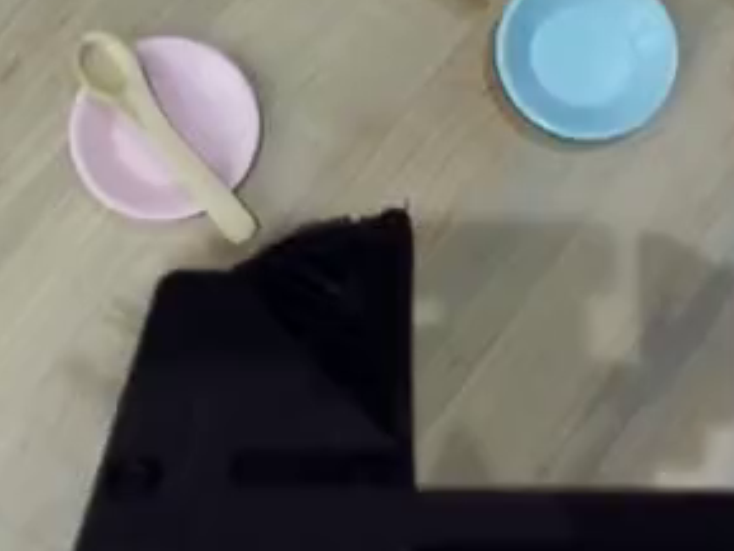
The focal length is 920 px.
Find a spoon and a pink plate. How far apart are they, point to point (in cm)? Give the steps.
Spoon: pixel (113, 82), depth ≈ 38.8 cm
Pink plate: pixel (199, 82), depth ≈ 39.7 cm
Difference in the image plane ≈ 3.4 cm
Depth difference = 39.7 - 38.8 = 0.9 cm
Distance = √(difference in the image plane² + depth difference²) = √(3.4² + 0.9²) = 3.5 cm
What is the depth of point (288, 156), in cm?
40.1
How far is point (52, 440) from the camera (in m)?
0.38
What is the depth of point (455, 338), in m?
0.39
